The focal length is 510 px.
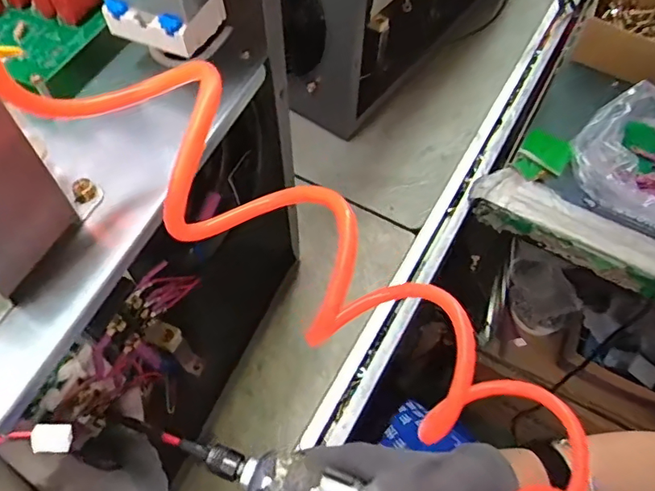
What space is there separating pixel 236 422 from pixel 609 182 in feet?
1.622

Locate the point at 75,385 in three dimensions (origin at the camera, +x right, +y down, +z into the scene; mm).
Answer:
(-162, 90, 329)

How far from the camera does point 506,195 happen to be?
61.0cm

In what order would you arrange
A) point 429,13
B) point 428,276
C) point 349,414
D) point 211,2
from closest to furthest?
point 211,2, point 349,414, point 428,276, point 429,13

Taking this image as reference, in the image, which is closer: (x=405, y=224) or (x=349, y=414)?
(x=349, y=414)

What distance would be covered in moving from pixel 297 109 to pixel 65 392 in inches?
18.87

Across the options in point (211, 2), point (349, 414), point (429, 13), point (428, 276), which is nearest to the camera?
point (211, 2)

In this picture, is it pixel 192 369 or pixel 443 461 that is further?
pixel 192 369

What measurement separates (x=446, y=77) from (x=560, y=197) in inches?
10.03

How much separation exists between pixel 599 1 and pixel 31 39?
2.718ft

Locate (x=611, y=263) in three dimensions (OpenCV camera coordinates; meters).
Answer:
(0.326, 0.021, 0.581)

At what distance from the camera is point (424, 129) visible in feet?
2.328

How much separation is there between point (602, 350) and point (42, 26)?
0.884 m

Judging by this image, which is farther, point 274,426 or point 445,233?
point 445,233

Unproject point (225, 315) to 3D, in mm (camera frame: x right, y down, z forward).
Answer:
(-103, 70, 515)

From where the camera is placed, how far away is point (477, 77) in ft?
2.526

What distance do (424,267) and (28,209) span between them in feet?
1.459

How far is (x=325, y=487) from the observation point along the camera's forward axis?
0.308 meters

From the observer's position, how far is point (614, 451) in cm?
39.2

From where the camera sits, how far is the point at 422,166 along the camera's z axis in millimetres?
676

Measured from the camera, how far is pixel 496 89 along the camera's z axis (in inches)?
30.19

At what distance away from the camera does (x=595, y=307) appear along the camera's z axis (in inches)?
32.83

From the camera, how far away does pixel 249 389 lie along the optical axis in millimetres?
516
